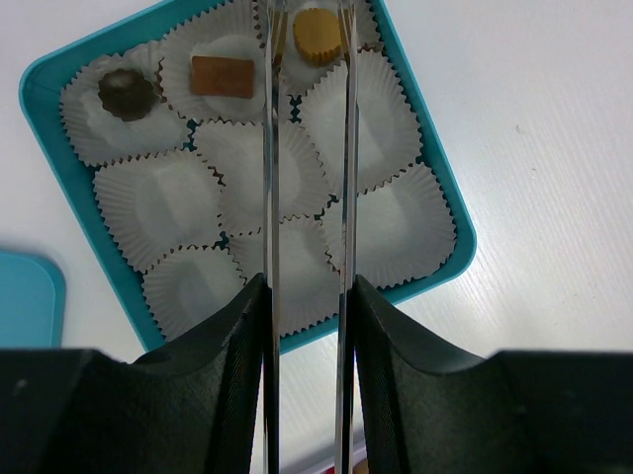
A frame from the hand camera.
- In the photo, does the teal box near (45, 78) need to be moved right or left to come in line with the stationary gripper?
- right
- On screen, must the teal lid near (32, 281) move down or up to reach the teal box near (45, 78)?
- up
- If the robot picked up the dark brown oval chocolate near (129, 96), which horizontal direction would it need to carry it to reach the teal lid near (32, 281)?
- left
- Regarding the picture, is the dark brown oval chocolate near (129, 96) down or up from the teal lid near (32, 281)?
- up
